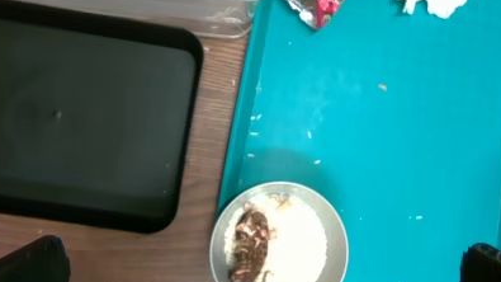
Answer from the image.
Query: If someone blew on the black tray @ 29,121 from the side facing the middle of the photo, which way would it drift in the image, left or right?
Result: left
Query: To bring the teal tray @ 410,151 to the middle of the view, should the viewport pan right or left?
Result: right
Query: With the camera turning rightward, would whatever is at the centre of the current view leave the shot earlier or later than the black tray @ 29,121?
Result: later
